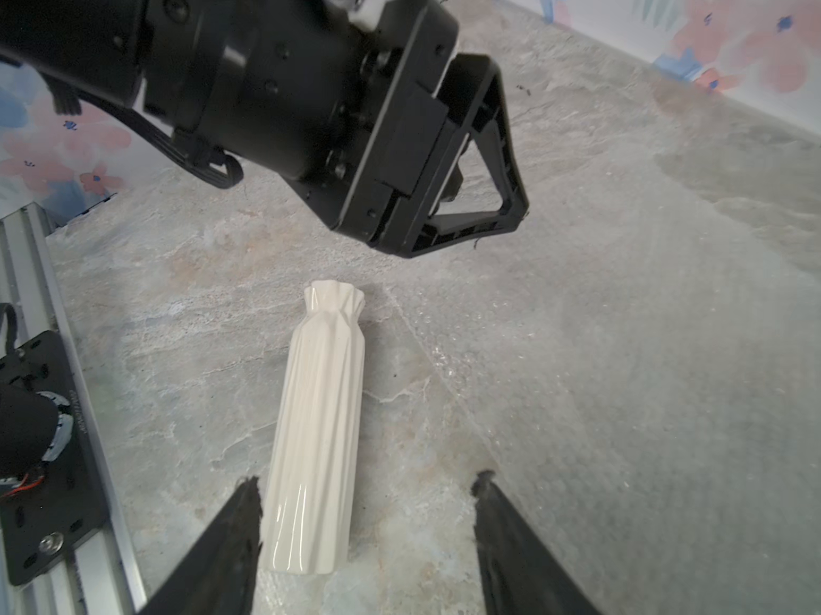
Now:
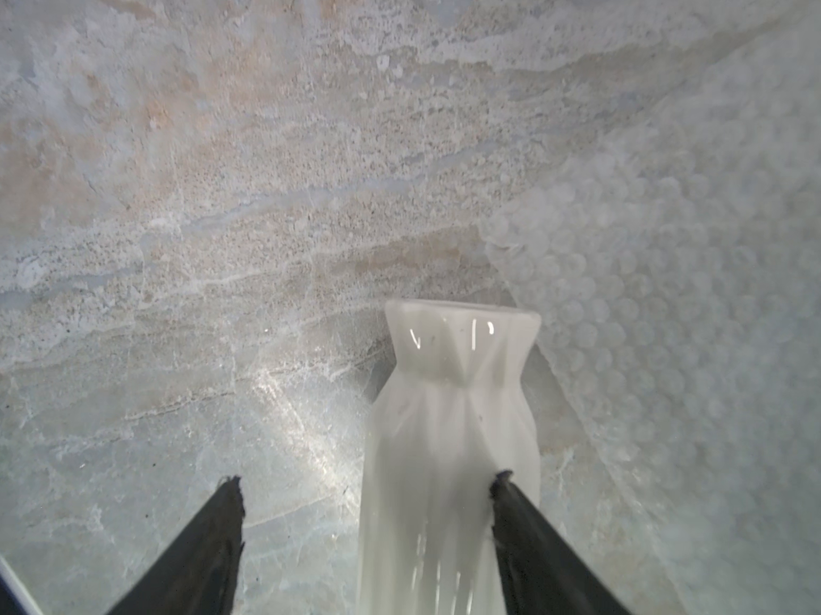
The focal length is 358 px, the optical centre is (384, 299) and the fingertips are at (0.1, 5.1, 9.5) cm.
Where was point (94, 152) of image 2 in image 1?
[220, 260]
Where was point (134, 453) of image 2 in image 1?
[202, 391]
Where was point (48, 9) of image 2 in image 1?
[216, 214]
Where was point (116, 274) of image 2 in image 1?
[217, 307]
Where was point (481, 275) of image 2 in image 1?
[383, 300]
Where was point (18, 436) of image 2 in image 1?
[142, 386]
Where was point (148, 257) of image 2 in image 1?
[234, 299]
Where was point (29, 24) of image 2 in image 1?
[207, 219]
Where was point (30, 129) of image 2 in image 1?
[195, 253]
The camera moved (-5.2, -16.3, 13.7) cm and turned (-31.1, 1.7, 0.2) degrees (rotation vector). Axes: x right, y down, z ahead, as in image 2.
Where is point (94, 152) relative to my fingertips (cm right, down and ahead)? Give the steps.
Match in image 1: (220, 260)
Lens distortion: small
Corrected for the turn = (220, 260) rotated by (31.1, -1.7, -0.2) degrees = (163, 24)
Shift in y = 24 - 152 = -128 px
Pixels from centre = 24 - 299 = -275 px
Depth = (focal length × move down - pixels from centre × move ahead) / shift = (358 × (-16.3) - (-275) × 13.7) / (-128) = (-5835.4 - (-3767.5)) / (-128) = -2067.9 / (-128) = 16.2 cm
Right of the camera ≈ -13.2 cm
Down from the camera ≈ -6.2 cm
Offset = (right, down, depth) - fingertips = (-13.2, -6.2, 16.2) - (0.1, 5.1, 9.5) = (-13.3, -11.3, 6.7) cm
Is that point where the fingertips would close? no
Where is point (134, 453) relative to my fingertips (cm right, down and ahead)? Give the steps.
Match in image 1: (202, 391)
Lens distortion: small
Corrected for the turn = (202, 391) rotated by (31.1, -1.7, -0.2) degrees = (186, 192)
Shift in y = 192 - 453 = -261 px
Pixels from centre = 192 - 299 = -107 px
Depth = (focal length × move down - pixels from centre × move ahead) / shift = (358 × (-16.3) - (-107) × 13.7) / (-261) = (-5835.4 - (-1465.9)) / (-261) = -4369.5 / (-261) = 16.7 cm
Right of the camera ≈ -11.7 cm
Down from the camera ≈ 6.7 cm
Offset = (right, down, depth) - fingertips = (-11.7, 6.7, 16.7) - (0.1, 5.1, 9.5) = (-11.8, 1.6, 7.2) cm
Is that point where the fingertips would close? no
